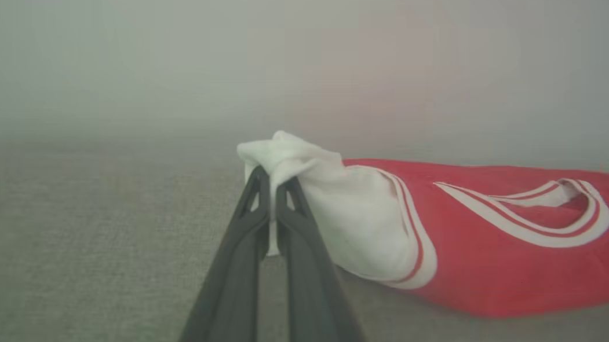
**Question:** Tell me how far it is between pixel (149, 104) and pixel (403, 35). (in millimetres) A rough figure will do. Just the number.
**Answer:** 311

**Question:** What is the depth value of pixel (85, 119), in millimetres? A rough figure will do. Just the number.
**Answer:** 348

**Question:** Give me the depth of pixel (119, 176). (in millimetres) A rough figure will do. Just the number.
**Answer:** 209

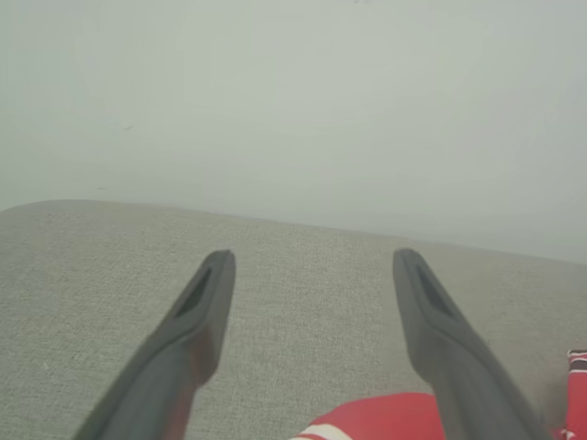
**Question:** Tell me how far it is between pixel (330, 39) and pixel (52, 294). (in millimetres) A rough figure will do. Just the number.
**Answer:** 440

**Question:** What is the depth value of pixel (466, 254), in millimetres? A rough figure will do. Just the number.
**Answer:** 445

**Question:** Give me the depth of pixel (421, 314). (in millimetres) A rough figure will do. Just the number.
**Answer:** 79

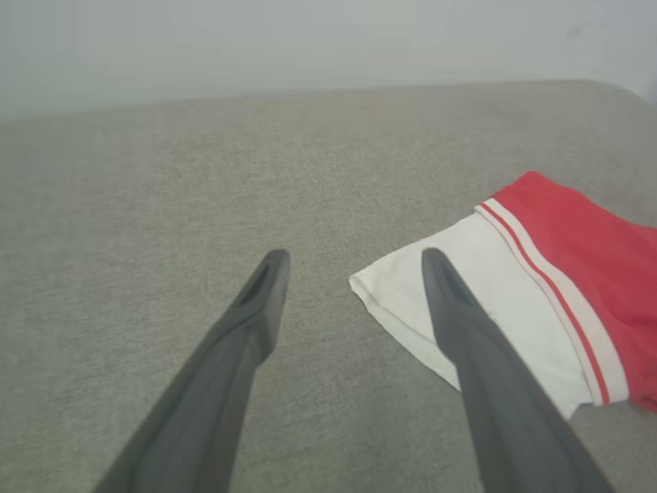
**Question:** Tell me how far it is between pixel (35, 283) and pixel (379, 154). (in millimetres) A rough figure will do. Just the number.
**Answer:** 253

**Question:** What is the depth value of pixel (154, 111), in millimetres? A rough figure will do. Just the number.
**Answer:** 331

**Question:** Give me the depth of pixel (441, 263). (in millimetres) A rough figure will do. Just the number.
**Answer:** 92

